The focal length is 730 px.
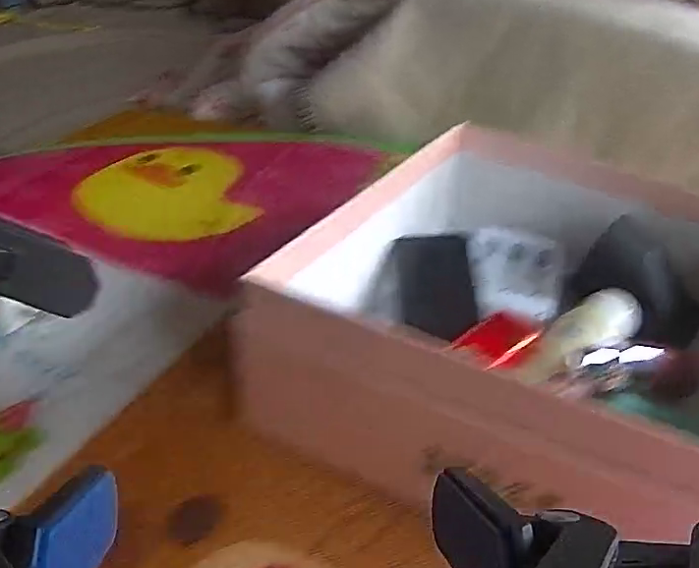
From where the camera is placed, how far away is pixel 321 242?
0.281 metres

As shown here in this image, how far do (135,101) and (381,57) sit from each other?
404mm

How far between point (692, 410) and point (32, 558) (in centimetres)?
27.9

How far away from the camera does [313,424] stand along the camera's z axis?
0.252 meters

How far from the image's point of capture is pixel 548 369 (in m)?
0.281

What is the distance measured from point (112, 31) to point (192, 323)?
839mm

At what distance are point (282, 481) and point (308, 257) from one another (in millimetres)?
83

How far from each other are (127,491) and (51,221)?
211 mm

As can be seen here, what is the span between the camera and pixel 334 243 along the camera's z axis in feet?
0.955

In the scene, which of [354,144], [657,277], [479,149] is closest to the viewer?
[657,277]

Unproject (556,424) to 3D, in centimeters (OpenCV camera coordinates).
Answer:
(6.0, 3.9, 20.1)

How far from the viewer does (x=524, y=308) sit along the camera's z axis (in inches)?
12.78

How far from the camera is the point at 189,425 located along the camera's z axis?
273 mm

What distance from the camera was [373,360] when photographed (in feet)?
0.742

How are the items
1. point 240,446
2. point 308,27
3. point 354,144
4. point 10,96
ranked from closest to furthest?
point 240,446 < point 354,144 < point 308,27 < point 10,96

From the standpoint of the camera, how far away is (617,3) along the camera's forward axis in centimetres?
44.9

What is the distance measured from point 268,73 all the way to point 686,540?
0.506 meters

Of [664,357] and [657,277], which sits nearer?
[664,357]

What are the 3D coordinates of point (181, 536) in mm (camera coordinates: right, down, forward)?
(-55, 83, 228)

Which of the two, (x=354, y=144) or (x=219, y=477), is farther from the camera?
(x=354, y=144)

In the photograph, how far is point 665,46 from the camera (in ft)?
1.373

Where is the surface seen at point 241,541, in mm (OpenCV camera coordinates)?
(-34, 85, 228)

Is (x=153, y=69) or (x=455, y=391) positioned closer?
(x=455, y=391)
